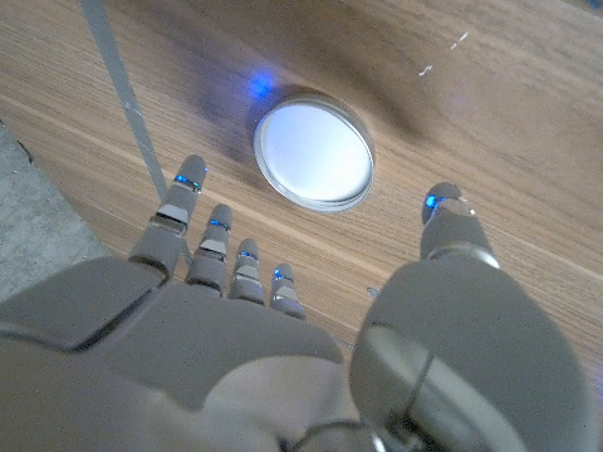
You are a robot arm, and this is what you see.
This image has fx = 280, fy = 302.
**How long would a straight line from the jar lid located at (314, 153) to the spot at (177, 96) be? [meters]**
Close to 0.107 meters.

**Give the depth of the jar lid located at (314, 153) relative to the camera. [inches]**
7.2 inches, roughly.

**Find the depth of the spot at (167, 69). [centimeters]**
It's roughly 18.7 centimeters from the lens.

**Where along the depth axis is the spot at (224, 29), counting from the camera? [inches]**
6.0 inches from the camera.

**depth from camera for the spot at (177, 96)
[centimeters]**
20.1 centimeters, roughly.

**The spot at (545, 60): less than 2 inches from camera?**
no

